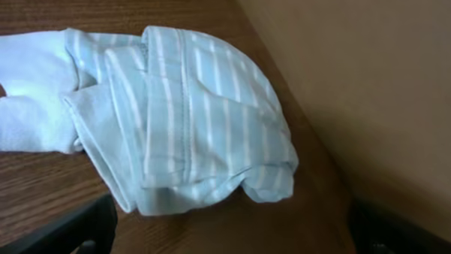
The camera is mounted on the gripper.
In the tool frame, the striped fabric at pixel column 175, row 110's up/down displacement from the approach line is 2 cm up.
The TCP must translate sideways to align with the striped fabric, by 3 cm left.
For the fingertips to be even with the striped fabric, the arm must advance 4 cm.
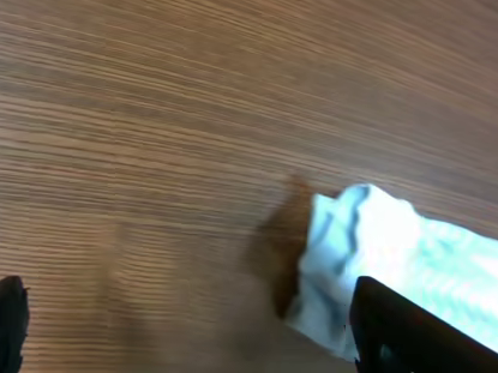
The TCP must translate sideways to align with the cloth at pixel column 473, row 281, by 16 cm right.
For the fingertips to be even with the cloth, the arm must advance 10 cm.
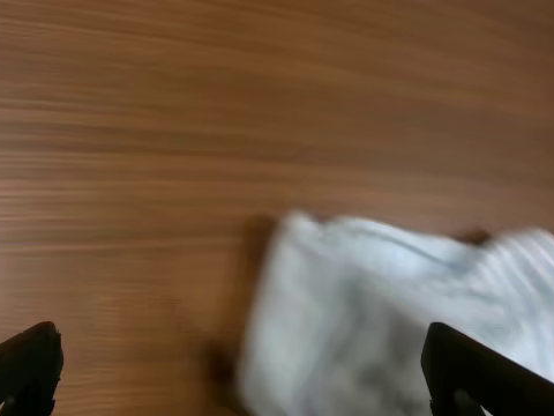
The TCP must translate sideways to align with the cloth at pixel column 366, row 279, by 7 cm right.
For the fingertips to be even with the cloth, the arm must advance 10 cm.
